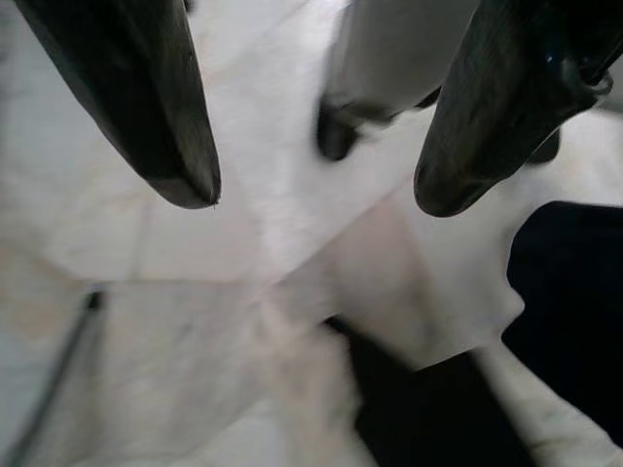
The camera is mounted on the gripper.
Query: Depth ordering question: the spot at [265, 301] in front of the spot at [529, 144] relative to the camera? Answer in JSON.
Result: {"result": false}
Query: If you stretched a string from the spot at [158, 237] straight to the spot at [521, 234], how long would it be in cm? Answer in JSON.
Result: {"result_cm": 57.3}
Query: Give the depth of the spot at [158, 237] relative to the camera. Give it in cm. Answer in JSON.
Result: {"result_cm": 60.1}
